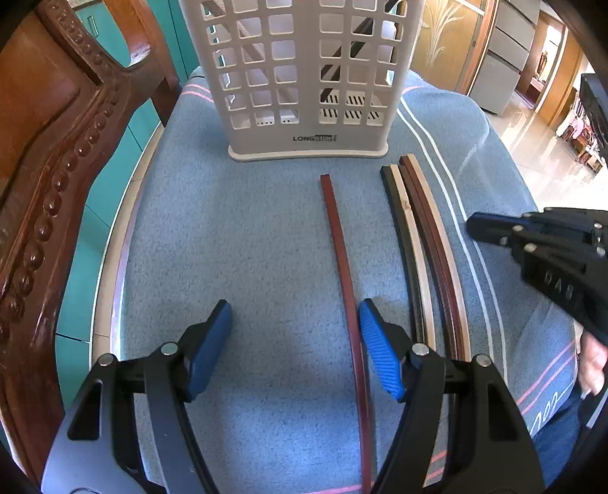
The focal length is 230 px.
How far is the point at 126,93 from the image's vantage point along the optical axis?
0.405 feet

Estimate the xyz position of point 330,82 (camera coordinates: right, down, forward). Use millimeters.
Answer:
(23, -101, 118)

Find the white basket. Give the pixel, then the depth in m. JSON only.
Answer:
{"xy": [304, 76], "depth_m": 0.114}

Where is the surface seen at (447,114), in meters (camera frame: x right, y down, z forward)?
(0.165, -0.140, 0.181)

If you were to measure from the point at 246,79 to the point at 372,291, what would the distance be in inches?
5.65

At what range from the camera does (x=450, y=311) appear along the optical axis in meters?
0.107

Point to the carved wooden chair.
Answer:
(49, 171)

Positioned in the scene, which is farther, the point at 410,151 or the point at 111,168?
the point at 111,168

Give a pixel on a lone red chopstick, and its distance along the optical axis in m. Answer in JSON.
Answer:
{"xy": [340, 247], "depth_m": 0.128}

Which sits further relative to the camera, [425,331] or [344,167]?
[344,167]

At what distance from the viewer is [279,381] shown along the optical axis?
0.099 m

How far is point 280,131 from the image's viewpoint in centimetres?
15.3

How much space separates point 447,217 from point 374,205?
57 mm

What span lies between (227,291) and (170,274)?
38 mm

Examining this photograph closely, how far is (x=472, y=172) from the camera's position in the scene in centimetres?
15.5

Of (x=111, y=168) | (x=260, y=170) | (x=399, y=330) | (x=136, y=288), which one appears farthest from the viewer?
(x=111, y=168)

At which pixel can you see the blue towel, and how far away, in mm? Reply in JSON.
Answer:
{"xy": [236, 243], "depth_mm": 132}

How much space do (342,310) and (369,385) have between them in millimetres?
43

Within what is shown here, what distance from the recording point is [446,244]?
125 millimetres

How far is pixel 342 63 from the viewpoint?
105 mm

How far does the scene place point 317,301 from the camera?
0.380 feet
